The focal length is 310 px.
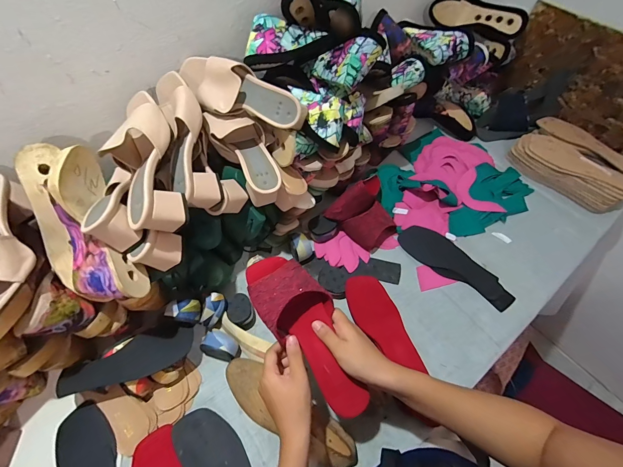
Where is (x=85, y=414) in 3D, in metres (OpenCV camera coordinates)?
(-0.376, 0.301, 0.520)

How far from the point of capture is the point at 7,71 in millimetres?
421

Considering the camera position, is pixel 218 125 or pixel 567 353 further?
pixel 567 353

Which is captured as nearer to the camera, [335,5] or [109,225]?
[109,225]

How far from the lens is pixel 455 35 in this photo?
69.3 centimetres

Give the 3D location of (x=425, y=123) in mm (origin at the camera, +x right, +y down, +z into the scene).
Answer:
(336, -324, 921)

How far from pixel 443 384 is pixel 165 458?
43.2 centimetres

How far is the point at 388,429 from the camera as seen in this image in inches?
20.01

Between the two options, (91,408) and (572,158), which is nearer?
(91,408)

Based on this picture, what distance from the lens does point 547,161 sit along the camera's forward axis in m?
0.764

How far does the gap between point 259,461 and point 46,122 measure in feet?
2.048

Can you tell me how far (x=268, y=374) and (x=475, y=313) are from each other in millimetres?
432

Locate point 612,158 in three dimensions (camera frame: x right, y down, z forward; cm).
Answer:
(71.5, -17.9, 74.5)

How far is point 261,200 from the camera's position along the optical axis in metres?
0.549

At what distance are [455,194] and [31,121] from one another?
828 millimetres

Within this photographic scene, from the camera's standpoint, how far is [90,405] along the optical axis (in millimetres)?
529

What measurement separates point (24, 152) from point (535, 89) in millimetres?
1121

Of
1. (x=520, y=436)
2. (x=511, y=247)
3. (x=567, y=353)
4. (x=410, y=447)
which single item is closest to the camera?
(x=520, y=436)

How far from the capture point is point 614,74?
723 mm

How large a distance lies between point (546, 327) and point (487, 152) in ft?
2.974

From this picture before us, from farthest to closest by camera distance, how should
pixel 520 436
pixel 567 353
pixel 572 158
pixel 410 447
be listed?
pixel 567 353 → pixel 572 158 → pixel 410 447 → pixel 520 436

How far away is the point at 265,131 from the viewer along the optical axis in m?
0.599

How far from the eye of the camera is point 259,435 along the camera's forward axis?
50.7cm
